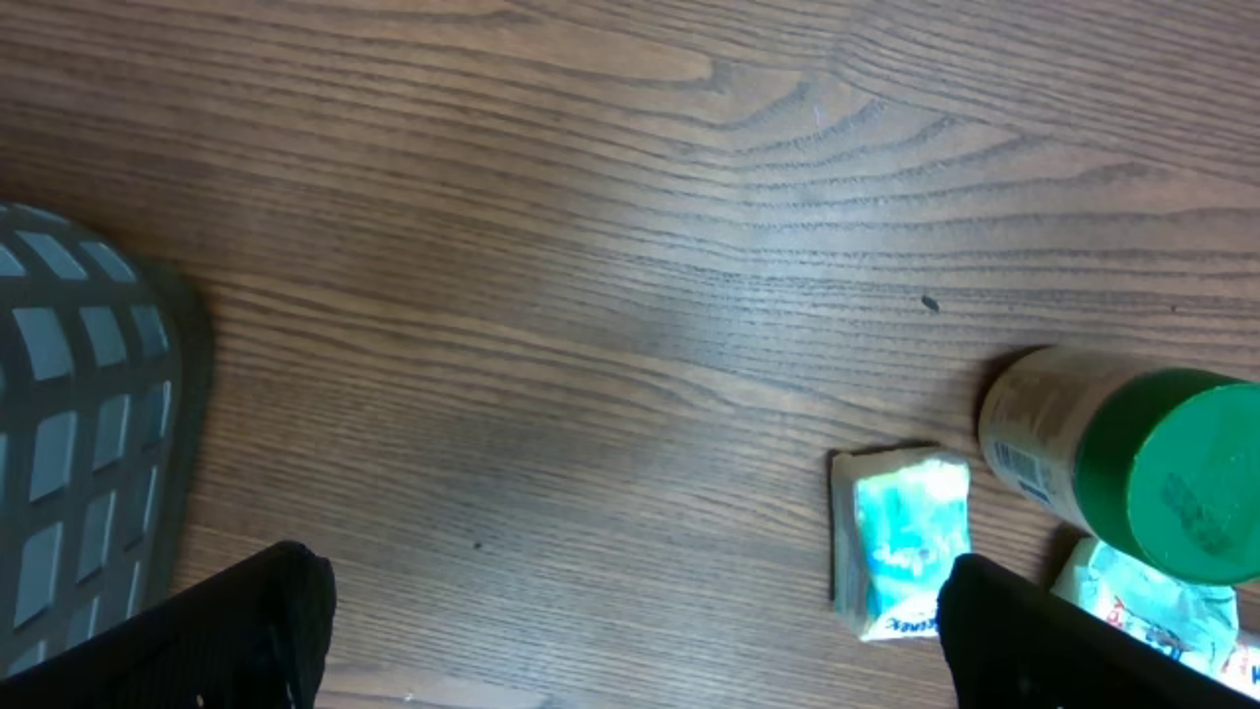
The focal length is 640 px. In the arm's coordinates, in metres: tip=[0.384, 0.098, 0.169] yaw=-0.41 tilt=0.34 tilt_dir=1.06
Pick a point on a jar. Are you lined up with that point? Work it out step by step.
Jar: at (1117, 432)
Spot straight below the gripper: (615, 386)
Gap right in the picture ≈ 0.158 m
Gap up in the picture ≈ -0.001 m
Picture right, in the arm's axes = (cos(yaw), sin(yaw)) = (cos(-0.41), sin(-0.41)) = (0.917, -0.399)
Picture up, in the arm's axes = (-sin(yaw), cos(yaw)) = (0.399, 0.917)
Move = gap right × picture right + gap up × picture up = 0.158 × (0.917, -0.399) + (-0.001) × (0.399, 0.917) = (0.144, -0.064) m
Target = tip + move = (0.384, 0.098) + (0.144, -0.064) = (0.528, 0.034) m
Distance to move = √(0.144² + (-0.064)²) = 0.158 m
Lined up (within 0.02 m)? 0.158 ≥ 0.02, so no
